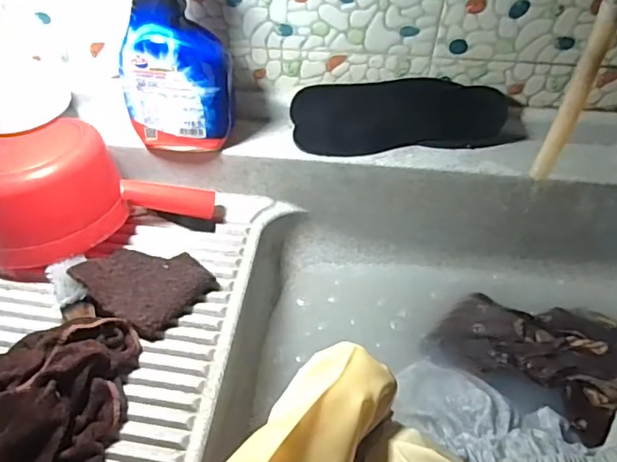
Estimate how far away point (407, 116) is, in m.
0.641
